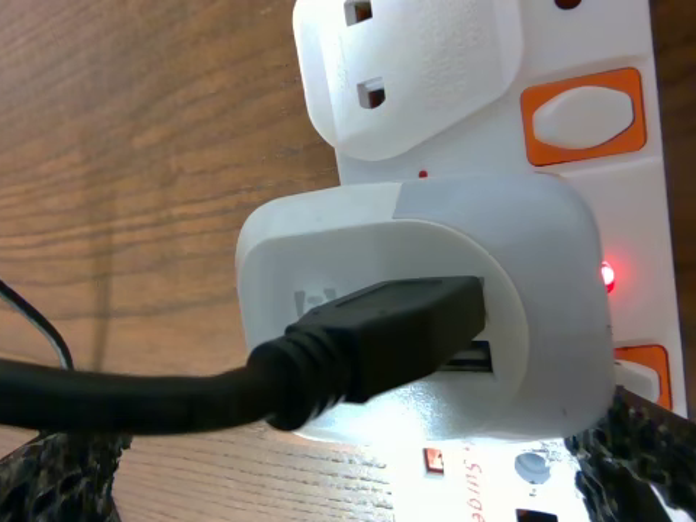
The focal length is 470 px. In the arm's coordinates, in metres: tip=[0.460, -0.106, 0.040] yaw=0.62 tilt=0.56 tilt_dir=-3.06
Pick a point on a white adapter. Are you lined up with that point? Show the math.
White adapter: at (502, 229)
Spot straight below the gripper: (320, 431)
Error right in the picture: about 0.033 m
Error up in the picture: about 0.043 m
Picture right, in the arm's axes = (cos(yaw), sin(yaw)) = (cos(0.62), sin(0.62)) = (0.814, 0.581)
Picture up, in the arm's axes = (-sin(yaw), cos(yaw)) = (-0.581, 0.814)
Move = error right * picture right + error up * picture up = 0.033 * (0.814, 0.581) + 0.043 * (-0.581, 0.814) = (0.002, 0.054) m
Target = tip + move = (0.460, -0.106) + (0.002, 0.054) = (0.462, -0.052) m
Length of the move = sqrt(0.002^2 + 0.054^2) = 0.054 m
Lined up (within 0.02 m)? 0.054 >= 0.02, so no
